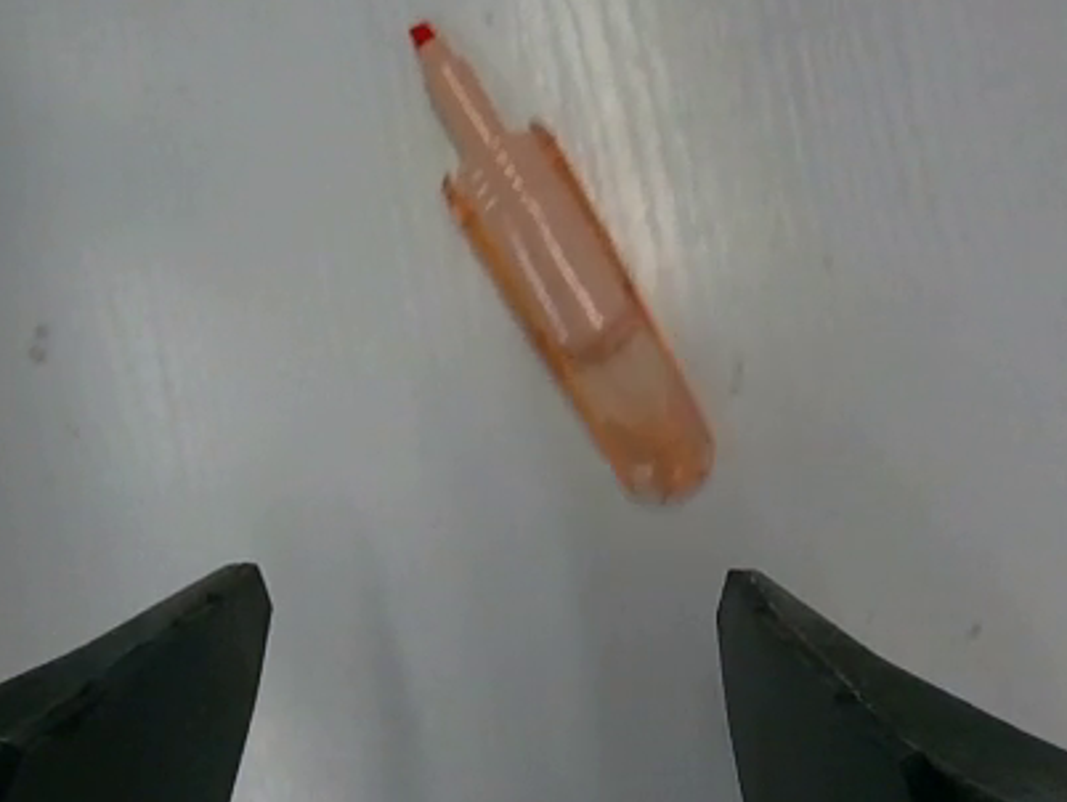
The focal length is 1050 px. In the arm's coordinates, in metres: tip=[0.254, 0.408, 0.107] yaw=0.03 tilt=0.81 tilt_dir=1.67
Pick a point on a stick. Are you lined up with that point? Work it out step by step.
Stick: at (571, 285)
Going straight down, the gripper lands at: (531, 516)
Gap right in the image ≈ 0.008 m
Gap up in the image ≈ 0.050 m
Image right, in the arm's axes = (cos(yaw), sin(yaw)) = (cos(0.03), sin(0.03)) = (1.000, 0.030)
Image up, in the arm's axes = (-sin(yaw), cos(yaw)) = (-0.030, 1.000)
Move = gap right × image right + gap up × image up = 0.008 × (1.000, 0.030) + 0.050 × (-0.030, 1.000) = (0.007, 0.050) m
New position = tip + move = (0.254, 0.408) + (0.007, 0.050) = (0.261, 0.458) m
Distance to move = √(0.007² + 0.050²) = 0.050 m
Lined up (within 0.02 m)? 0.050 ≥ 0.02, so no
